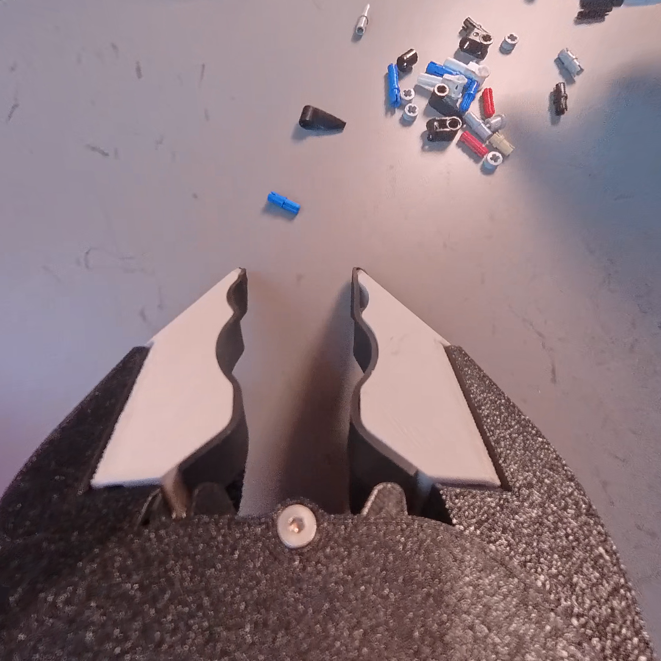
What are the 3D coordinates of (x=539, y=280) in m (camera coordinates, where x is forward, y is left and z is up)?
(0.162, -0.095, 0.024)

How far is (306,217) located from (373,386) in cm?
10.4

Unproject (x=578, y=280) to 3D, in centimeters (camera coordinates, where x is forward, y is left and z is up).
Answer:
(16.3, -11.2, 2.4)

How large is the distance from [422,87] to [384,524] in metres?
0.203

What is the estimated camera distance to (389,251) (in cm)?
16.0

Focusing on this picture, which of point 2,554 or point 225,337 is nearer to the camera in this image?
point 2,554

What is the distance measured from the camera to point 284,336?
0.492ft

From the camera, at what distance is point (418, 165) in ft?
0.550

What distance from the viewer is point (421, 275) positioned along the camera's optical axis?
0.159 metres

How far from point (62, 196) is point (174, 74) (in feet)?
0.283

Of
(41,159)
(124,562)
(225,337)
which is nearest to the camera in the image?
(124,562)

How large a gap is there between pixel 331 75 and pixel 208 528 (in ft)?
0.674

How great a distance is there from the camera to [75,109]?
0.523 ft

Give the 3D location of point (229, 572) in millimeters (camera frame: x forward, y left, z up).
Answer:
(48, 14, -33)

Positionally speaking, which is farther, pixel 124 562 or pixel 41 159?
pixel 41 159

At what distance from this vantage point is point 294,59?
0.567 ft

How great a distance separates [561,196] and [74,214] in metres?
0.234

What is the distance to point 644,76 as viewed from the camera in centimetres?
18.4

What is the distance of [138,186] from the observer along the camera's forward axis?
156 millimetres

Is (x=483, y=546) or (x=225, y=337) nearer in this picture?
(x=483, y=546)

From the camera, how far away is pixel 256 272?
153mm

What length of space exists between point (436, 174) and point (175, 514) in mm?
172

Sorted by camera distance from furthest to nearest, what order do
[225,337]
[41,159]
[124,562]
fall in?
[41,159] > [225,337] > [124,562]
